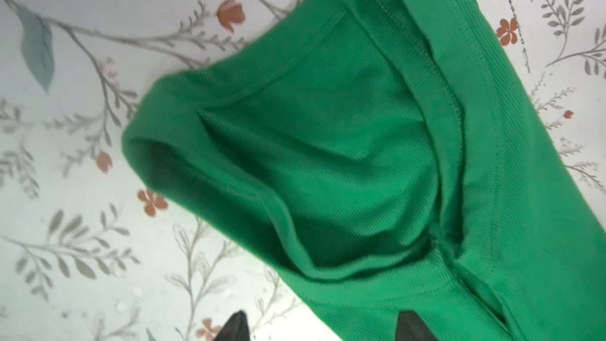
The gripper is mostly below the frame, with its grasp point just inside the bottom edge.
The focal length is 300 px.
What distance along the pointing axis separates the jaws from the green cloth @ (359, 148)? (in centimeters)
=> 9.3 cm
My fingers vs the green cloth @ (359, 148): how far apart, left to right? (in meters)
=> right by 0.018 m
